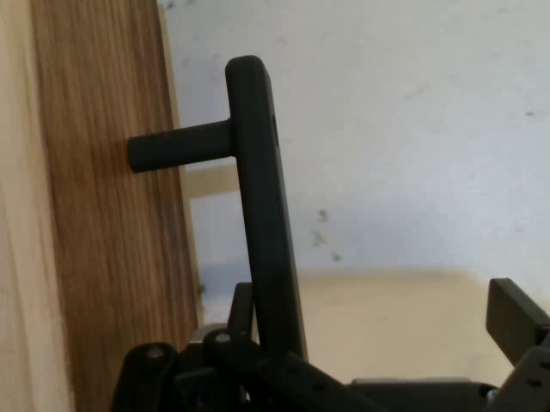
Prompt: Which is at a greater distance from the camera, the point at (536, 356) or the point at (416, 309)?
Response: The point at (416, 309)

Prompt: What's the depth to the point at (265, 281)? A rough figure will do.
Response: 17 cm

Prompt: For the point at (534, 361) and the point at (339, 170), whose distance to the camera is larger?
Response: The point at (339, 170)

